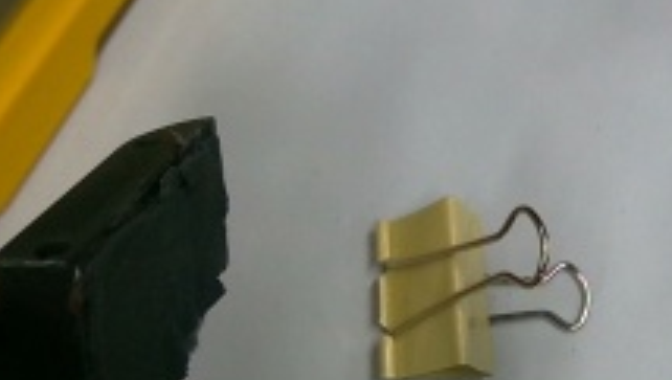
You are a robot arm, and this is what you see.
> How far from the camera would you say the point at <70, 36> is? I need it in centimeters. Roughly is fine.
roughly 20 centimeters
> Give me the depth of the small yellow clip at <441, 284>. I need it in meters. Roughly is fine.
roughly 0.17 meters
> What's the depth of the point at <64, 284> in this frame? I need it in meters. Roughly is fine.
roughly 0.07 meters
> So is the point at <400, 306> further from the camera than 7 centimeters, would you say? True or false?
true
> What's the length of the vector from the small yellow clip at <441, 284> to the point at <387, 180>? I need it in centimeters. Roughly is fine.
roughly 4 centimeters
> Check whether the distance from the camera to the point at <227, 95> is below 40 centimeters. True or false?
true
